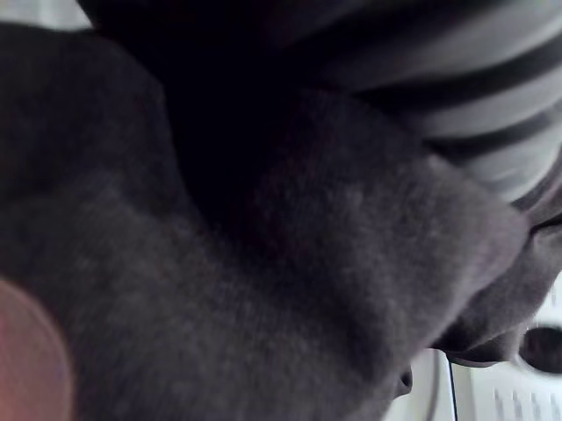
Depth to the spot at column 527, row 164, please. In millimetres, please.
It's 70 mm away.
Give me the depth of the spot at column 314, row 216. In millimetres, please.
I'd estimate 64 mm.
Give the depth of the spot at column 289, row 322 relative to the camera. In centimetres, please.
I'd estimate 5.9 cm.
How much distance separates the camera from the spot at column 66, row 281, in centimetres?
4.8 cm.
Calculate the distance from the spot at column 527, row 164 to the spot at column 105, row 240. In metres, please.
Around 0.102 m.
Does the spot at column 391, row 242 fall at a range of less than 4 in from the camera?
Yes.
